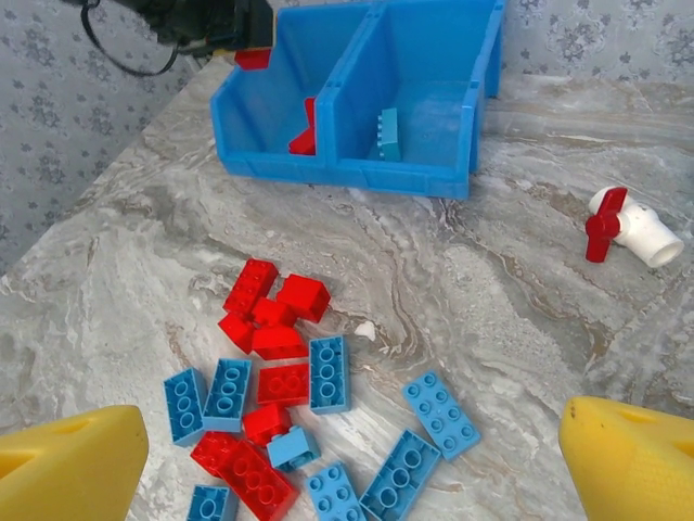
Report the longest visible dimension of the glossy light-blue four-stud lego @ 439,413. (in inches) 2.5 in.
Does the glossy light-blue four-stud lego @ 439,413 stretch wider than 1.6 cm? Yes.
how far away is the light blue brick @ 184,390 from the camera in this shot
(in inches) 15.8 in.
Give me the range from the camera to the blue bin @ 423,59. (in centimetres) 56.1 cm.
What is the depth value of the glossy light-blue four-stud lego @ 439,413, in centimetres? 33.0 cm.
